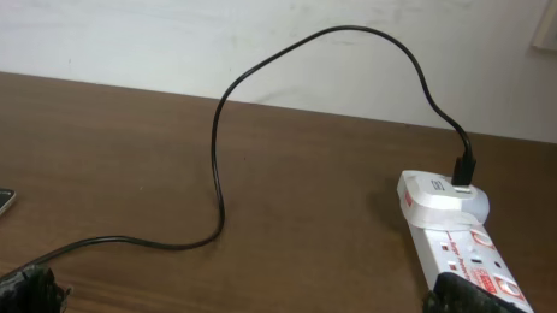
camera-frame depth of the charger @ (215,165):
45 cm.
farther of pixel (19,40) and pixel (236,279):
Pixel (19,40).
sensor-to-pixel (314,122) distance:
60 cm.
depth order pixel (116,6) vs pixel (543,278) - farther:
Pixel (116,6).
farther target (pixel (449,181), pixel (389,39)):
Pixel (389,39).
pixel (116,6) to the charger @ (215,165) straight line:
31 cm.
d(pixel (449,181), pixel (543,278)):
11 cm.
